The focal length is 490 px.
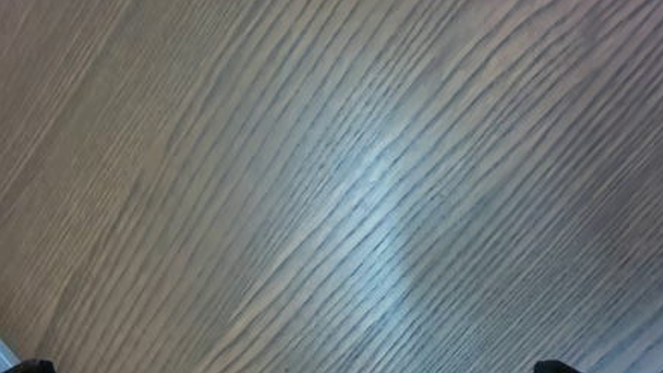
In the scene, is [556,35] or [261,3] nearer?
[556,35]

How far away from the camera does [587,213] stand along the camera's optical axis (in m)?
0.27

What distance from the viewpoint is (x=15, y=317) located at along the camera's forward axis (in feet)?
1.23

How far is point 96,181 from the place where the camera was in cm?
35.7

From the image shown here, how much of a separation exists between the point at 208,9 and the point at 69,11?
0.12 meters

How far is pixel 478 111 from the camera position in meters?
0.29

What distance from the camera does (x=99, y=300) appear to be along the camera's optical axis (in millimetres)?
353

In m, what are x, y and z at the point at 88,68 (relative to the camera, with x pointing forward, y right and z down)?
(0.361, -0.185, -0.090)

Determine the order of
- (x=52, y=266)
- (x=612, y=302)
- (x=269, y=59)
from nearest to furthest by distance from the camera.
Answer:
(x=612, y=302) → (x=269, y=59) → (x=52, y=266)

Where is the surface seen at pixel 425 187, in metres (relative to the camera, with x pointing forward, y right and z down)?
(0.293, 0.054, 0.001)

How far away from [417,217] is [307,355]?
112 mm

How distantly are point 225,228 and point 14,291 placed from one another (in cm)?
20.4

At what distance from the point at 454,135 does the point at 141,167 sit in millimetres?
215

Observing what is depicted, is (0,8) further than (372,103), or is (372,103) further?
(0,8)

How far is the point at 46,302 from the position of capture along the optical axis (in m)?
0.37

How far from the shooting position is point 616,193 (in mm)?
267

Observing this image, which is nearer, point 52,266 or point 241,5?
point 241,5

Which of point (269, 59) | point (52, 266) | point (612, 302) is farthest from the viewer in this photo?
point (52, 266)

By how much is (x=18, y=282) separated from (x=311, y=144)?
0.892 ft

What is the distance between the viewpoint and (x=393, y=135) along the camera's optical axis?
0.30m

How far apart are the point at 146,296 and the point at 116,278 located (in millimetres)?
30

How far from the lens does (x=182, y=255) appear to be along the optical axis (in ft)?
1.10

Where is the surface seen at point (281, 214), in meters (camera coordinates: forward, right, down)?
(0.316, -0.033, 0.018)
